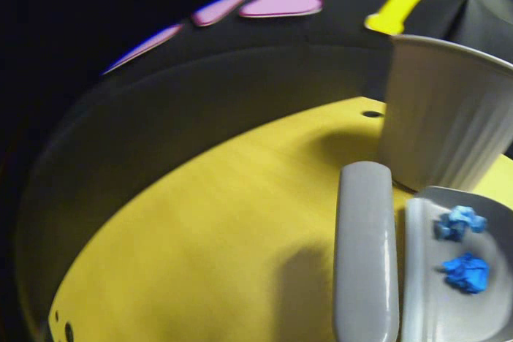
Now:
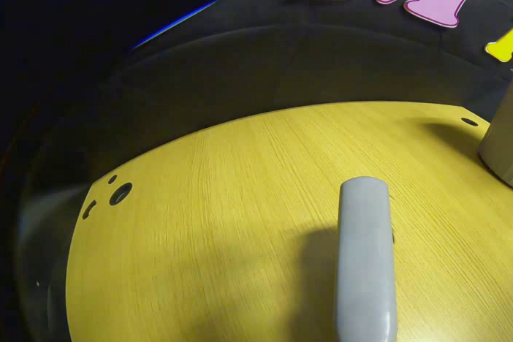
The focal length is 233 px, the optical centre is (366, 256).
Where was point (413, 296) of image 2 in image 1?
hidden
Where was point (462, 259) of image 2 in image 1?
hidden
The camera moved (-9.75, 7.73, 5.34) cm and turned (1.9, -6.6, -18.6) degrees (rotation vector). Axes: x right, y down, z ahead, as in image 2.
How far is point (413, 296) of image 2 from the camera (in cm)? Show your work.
Match in image 1: hidden, so can't triangulate
Depth ≈ 21.7 cm
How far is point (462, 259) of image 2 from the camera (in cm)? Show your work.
Match in image 1: hidden, so can't triangulate
Depth ≈ 24.8 cm
